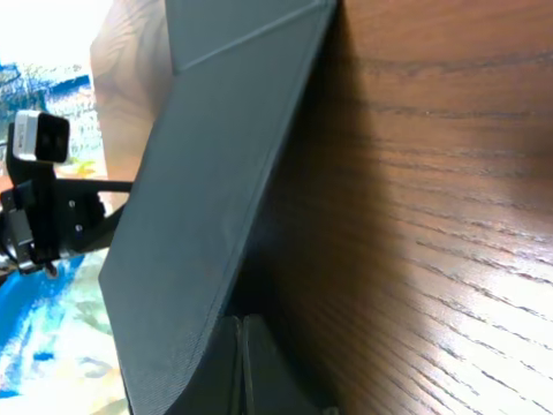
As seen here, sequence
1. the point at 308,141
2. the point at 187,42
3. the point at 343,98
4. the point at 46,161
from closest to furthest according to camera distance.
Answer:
1. the point at 343,98
2. the point at 308,141
3. the point at 187,42
4. the point at 46,161

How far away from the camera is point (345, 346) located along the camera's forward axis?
0.16 metres

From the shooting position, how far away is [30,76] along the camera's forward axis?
972 millimetres

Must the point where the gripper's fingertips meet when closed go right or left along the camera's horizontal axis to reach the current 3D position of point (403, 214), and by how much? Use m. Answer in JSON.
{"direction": "right", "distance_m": 0.050}

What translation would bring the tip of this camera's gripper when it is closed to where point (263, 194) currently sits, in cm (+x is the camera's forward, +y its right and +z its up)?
(3.1, 0.6, 3.9)

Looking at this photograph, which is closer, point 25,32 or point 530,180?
point 530,180

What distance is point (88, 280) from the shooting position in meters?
1.18

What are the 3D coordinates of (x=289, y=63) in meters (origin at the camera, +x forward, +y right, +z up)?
(0.137, 0.005, 0.052)

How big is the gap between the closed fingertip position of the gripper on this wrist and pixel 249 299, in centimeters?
14.8

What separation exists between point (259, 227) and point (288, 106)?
0.10 meters

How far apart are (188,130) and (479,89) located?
0.15 meters

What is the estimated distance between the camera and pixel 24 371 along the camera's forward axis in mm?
1153

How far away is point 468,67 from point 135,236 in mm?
204

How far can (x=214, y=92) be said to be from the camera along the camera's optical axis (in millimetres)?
194

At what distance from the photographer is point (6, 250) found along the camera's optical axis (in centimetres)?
29.2

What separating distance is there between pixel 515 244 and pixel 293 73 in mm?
85

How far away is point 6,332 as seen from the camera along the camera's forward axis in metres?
1.10

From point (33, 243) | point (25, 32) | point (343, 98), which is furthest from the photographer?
point (25, 32)

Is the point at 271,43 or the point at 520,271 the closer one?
the point at 520,271

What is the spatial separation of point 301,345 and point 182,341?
7.8 centimetres

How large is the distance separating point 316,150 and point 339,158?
0.01 m

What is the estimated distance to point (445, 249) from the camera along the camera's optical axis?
112 mm

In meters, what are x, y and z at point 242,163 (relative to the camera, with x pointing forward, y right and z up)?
(0.143, -0.013, 0.017)

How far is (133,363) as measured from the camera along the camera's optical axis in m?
0.17

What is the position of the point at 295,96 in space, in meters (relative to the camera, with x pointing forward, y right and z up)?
(0.127, 0.006, 0.037)

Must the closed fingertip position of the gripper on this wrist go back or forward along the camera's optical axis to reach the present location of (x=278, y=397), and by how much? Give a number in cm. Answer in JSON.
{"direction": "back", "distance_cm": 3.7}

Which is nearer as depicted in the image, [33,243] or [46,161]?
[33,243]
